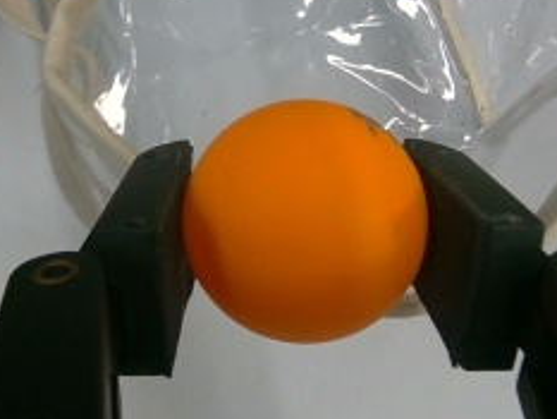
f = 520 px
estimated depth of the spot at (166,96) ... 33 cm.
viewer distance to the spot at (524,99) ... 33 cm.
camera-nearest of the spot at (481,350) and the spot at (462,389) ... The spot at (481,350).
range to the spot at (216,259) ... 9 cm.
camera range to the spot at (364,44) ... 33 cm.
